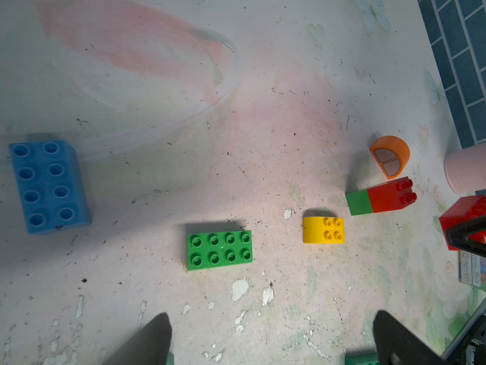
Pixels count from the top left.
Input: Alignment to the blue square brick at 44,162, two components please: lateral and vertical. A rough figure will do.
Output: 17 cm left, then 4 cm up.
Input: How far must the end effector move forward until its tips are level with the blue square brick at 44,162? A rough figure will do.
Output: 9 cm.
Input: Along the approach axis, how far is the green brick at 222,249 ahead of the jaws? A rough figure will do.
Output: 10 cm.
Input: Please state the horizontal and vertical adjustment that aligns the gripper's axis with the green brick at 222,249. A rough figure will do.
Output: 5 cm left, then 5 cm down.
